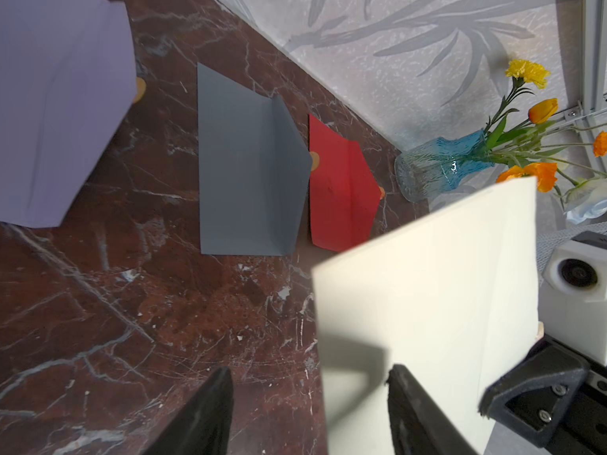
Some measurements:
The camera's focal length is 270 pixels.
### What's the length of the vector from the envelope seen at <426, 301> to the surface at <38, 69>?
32.0 centimetres.

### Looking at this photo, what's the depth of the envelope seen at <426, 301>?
10.5 centimetres.

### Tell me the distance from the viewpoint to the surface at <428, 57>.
51.6 centimetres.

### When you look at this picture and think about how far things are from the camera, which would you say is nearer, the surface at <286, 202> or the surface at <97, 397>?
The surface at <97, 397>.

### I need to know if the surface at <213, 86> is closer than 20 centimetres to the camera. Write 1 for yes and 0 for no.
0

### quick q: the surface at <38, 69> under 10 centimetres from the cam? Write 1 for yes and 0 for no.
0

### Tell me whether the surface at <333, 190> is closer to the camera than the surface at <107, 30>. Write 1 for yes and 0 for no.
0

